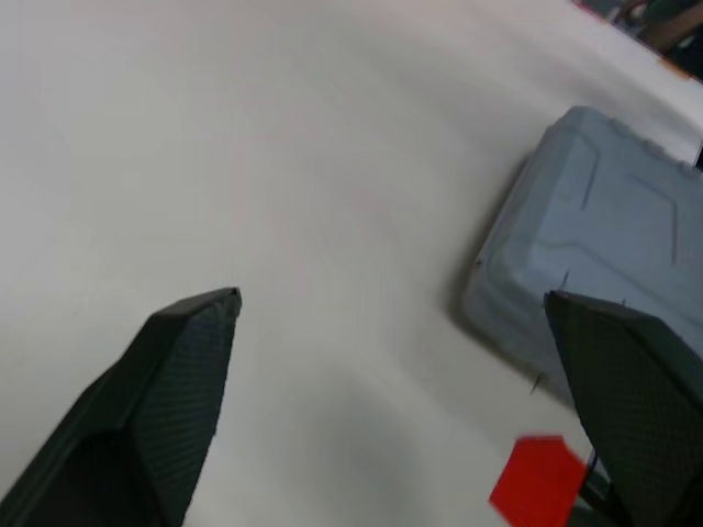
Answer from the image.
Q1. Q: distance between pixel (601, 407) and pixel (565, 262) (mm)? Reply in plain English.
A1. The distance separating pixel (601, 407) and pixel (565, 262) is roughly 121 millimetres.

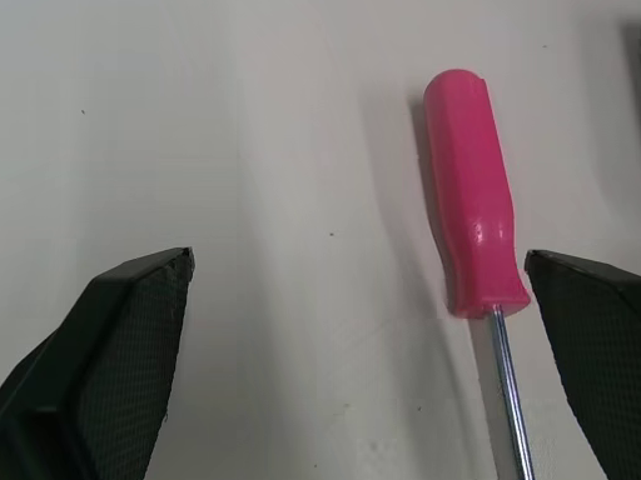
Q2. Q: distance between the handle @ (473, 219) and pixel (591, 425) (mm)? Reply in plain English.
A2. The distance separating the handle @ (473, 219) and pixel (591, 425) is roughly 79 millimetres.

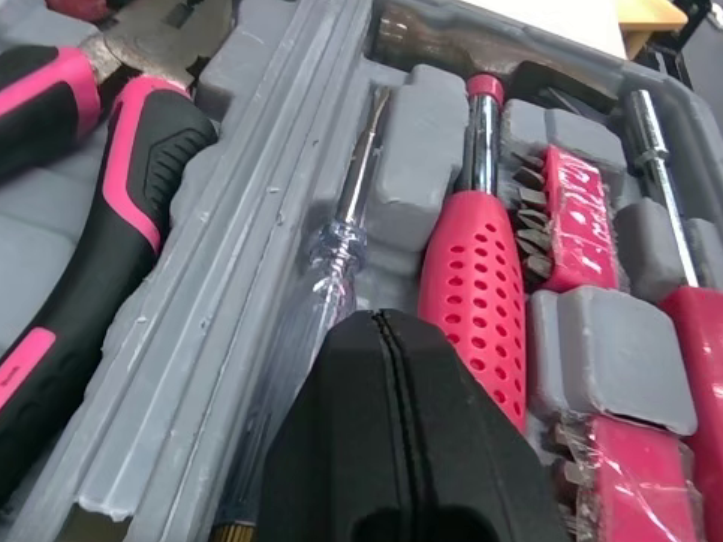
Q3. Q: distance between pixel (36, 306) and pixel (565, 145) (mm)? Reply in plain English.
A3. The distance separating pixel (36, 306) and pixel (565, 145) is roughly 145 millimetres.

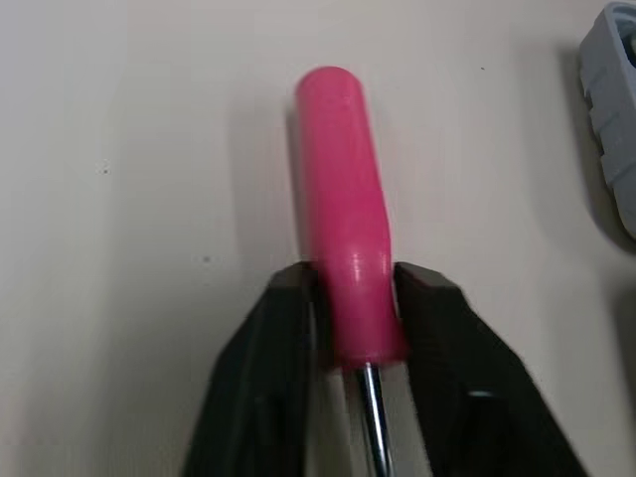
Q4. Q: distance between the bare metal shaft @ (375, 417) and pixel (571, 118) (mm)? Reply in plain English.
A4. The distance separating the bare metal shaft @ (375, 417) and pixel (571, 118) is roughly 133 millimetres.

